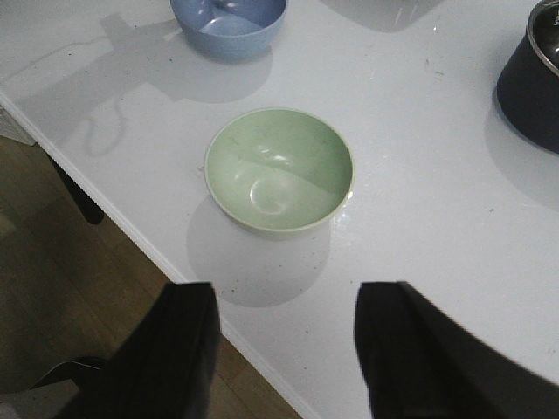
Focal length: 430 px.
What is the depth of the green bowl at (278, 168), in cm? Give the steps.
Physical size ≈ 12.4 cm
Opposite edges: (230, 122), (327, 218)
Size in the image = √((327 - 230)² + (218 - 122)²) = 136 px
Distance from the camera = focal length · physical size / size in the image = 430 · 12.4 / 136 = 39.2 cm
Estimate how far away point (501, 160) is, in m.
0.469
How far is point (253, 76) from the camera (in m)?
0.514
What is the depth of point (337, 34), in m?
0.558
